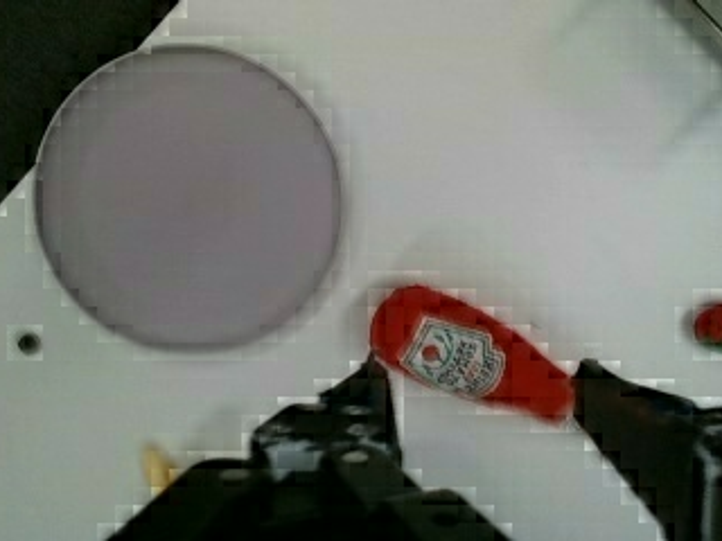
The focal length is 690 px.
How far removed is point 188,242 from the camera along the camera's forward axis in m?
0.552

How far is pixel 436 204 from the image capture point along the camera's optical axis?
0.574 metres

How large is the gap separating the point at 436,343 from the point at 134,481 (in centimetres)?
26.5

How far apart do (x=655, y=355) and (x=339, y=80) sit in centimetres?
34.6

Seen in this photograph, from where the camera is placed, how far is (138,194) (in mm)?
542

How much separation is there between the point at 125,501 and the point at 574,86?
500 mm

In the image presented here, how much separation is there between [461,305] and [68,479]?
0.340 m

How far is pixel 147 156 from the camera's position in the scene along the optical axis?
541 mm

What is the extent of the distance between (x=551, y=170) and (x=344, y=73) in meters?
0.190

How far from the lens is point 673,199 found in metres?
0.590

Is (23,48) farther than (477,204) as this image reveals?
Yes

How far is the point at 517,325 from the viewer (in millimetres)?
577

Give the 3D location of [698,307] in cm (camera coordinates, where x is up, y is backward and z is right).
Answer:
(-3.1, -59.1, 28.3)

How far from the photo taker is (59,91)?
1.299 metres

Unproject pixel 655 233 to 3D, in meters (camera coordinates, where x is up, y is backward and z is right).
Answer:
(0.031, -0.589, 0.247)

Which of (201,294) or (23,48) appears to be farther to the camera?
(23,48)

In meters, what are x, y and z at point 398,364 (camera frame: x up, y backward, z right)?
(-0.073, -0.542, 0.029)

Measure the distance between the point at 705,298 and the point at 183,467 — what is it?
17.86 inches

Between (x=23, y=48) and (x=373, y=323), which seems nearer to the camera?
(x=373, y=323)

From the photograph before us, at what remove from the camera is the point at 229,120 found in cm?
54.8

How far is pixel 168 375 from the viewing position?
1.834 ft
